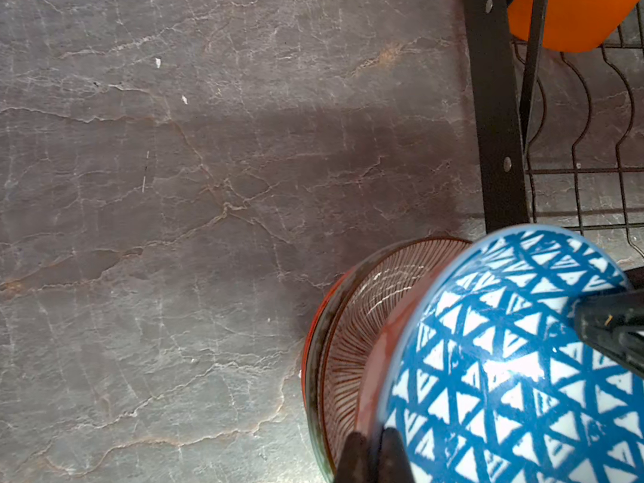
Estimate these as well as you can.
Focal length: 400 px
How much distance separates the camera from pixel [273, 262], in cm? Roughly is fine. Use a full sentence. -> Judging by eye, pixel [273, 262] is 26 cm from the camera.
Which is farther from the spot the photo was taken from, pixel [408, 403] or pixel [194, 309]? Use a full sentence. -> In this photo, of pixel [408, 403] and pixel [194, 309], the more distant one is pixel [194, 309].
Guess how far pixel [89, 434] is from the lens. Give it in cm. Roughly is fine. Use a full sentence. -> The estimated depth of pixel [89, 434] from the camera is 25 cm.
What's the camera's distance to pixel [327, 211], in cm? Roughly is fine. Use a full sentence. -> Seen from the camera, pixel [327, 211] lies at a depth of 27 cm.
Tell me the distance between the camera and pixel [23, 350]. Give it in cm. Roughly is fine. Use a full sentence. -> The z-distance from the camera to pixel [23, 350] is 25 cm.
I want to know how far pixel [142, 41] is from the camera. Give it in cm. Roughly is fine. Use a full sentence. -> The distance from the camera to pixel [142, 41] is 28 cm.
